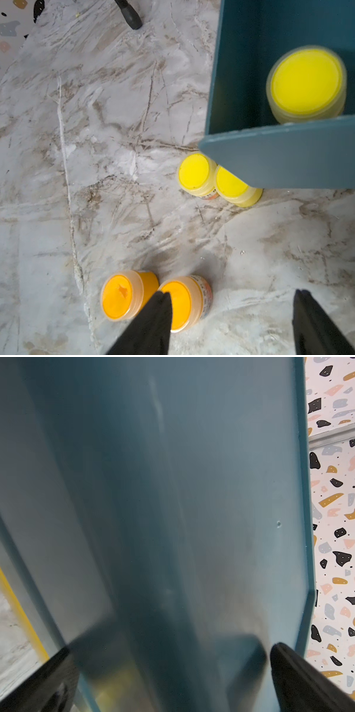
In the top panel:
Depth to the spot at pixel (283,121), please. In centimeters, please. 10.0 centimeters
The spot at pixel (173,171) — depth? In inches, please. 10.1 inches
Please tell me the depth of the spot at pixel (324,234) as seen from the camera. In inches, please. 6.5 inches
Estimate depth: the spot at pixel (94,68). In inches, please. 14.7 inches
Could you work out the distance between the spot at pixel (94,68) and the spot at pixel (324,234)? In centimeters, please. 35.9 centimeters
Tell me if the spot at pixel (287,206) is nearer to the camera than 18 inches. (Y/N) Y
